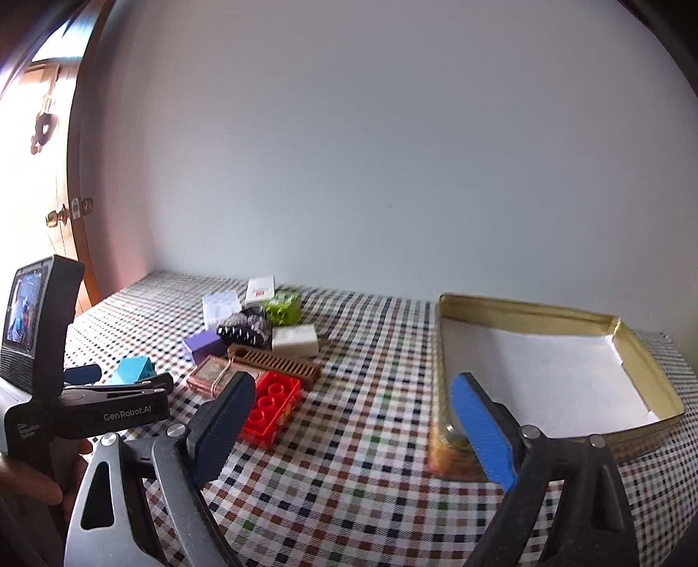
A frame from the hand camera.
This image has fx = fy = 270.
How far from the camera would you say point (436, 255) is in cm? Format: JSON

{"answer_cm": 35.6}

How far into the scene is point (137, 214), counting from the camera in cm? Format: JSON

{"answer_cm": 47.7}

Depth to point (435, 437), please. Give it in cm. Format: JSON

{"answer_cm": 14.9}

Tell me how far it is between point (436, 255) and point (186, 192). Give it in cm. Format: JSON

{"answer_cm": 46.4}

